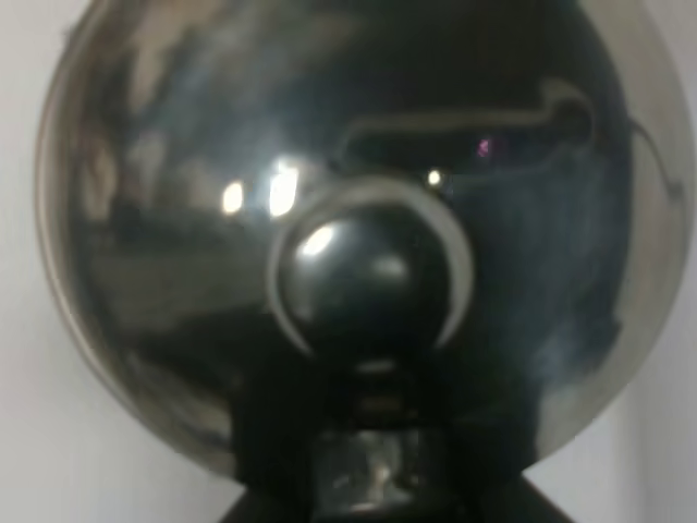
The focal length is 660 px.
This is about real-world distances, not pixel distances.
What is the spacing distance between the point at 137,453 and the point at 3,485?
0.144ft

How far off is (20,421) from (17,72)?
0.112 m

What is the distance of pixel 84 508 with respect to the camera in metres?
0.239

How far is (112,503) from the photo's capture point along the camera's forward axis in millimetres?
244

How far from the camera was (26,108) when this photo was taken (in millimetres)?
205

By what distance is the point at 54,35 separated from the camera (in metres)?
0.206

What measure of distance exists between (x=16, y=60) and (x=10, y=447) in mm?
124

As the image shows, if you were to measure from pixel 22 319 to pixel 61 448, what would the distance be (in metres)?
0.048

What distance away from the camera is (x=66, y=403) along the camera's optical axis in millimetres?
228

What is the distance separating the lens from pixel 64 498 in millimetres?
234

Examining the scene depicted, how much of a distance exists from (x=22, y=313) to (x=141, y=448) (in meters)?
0.066

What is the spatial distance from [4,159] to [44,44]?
0.037m

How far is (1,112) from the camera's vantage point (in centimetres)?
20.2

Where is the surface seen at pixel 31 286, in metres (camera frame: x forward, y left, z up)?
(0.215, 0.103, -0.008)

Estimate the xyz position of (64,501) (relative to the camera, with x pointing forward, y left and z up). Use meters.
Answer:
(0.235, 0.100, -0.084)

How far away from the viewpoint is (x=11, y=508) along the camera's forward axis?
22.5cm

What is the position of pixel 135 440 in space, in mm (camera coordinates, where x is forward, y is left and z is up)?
(244, 79, -65)

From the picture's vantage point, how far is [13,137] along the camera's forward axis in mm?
205
